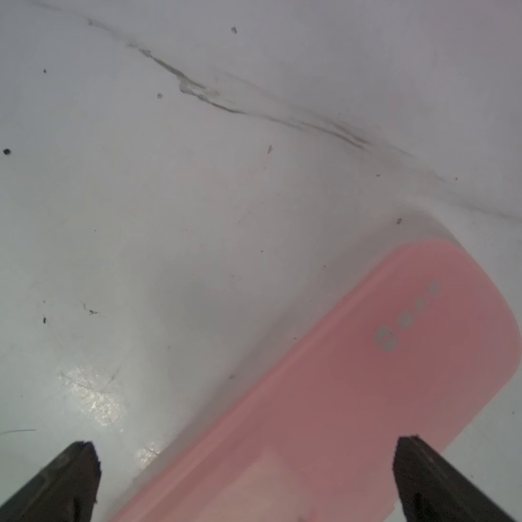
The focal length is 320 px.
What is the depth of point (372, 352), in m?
0.152
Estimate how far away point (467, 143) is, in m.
0.163
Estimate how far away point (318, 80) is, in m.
0.155
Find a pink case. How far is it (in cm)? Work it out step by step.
Pixel: (283, 484)
Endpoints: (260, 381), (387, 515)
Size in pixels = √((387 - 260)² + (515 - 381)²) = 185 px
Actual size ≈ 8.9 cm
Distance from the camera = focal length × actual size / size in pixels = 320 × 8.9 / 185 = 15.4 cm
